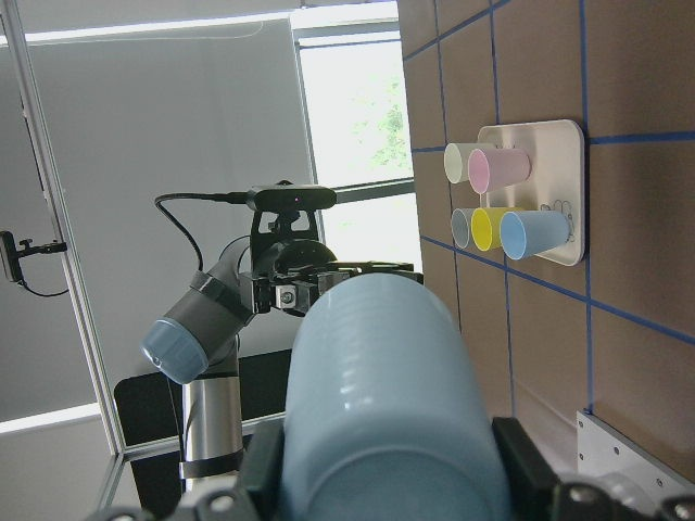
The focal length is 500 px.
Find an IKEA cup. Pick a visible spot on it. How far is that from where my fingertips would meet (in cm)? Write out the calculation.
Where the fingertips would meet: pixel (387, 446), depth ≈ 16.0 cm
IKEA cup: pixel (485, 219), depth ≈ 86.7 cm
Ahead = object depth − fingertip depth = 86.7 − 16.0 = 70.7 cm
Right of the fingertips ≈ 21.7 cm
Down from the fingertips ≈ -12.5 cm
Total distance = √(ahead² + right² + down²) = √(70.7² + 21.7² + (-12.5)²) = 75.0 cm
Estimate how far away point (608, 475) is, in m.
0.757
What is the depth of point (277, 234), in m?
0.493
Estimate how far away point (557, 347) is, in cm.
86.6
